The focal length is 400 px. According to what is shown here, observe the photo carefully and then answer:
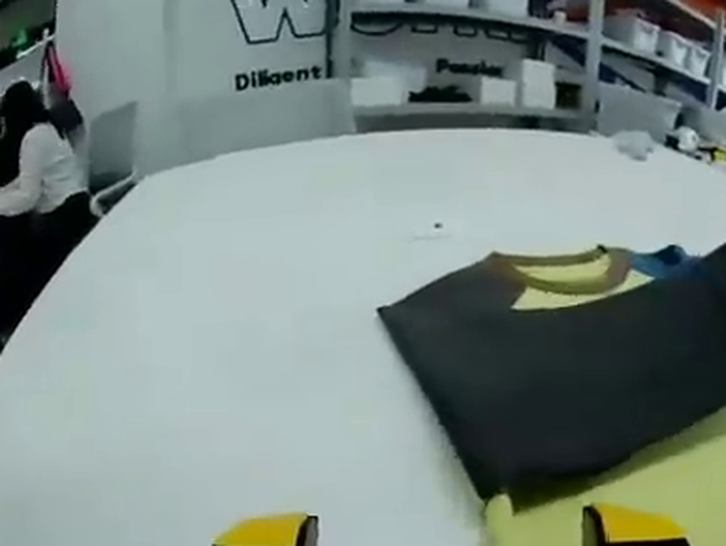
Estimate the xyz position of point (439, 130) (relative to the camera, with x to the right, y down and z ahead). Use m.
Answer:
(0.172, -0.351, 0.921)

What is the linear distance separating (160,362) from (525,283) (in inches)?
10.79

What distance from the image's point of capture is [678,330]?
0.604 feet

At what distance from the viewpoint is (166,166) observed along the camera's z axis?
6.900 feet

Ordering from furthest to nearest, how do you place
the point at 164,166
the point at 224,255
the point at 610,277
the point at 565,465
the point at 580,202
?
1. the point at 164,166
2. the point at 580,202
3. the point at 224,255
4. the point at 610,277
5. the point at 565,465

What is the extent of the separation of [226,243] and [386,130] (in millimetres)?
2200

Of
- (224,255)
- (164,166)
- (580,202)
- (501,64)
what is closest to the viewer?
(224,255)

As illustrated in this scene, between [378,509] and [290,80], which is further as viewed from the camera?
[290,80]

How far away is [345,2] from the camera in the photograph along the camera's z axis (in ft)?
5.196

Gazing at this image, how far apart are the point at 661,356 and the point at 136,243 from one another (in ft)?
1.793

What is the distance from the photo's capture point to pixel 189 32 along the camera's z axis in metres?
1.931

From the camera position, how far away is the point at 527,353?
8.34 inches

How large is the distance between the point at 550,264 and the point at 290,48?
94.80 inches

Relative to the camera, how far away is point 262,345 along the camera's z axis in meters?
0.255

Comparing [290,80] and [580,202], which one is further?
[290,80]

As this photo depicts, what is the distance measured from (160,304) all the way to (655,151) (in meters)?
1.239

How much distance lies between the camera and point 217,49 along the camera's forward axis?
80.47 inches

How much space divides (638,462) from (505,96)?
7.840 ft

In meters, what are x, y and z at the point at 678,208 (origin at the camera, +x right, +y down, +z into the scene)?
(0.473, -0.123, 0.471)

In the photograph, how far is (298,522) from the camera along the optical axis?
0.294 ft

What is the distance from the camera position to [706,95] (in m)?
2.409

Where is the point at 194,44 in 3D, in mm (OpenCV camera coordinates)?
(-1067, -1397, 1976)

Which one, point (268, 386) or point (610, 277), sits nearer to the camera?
point (268, 386)
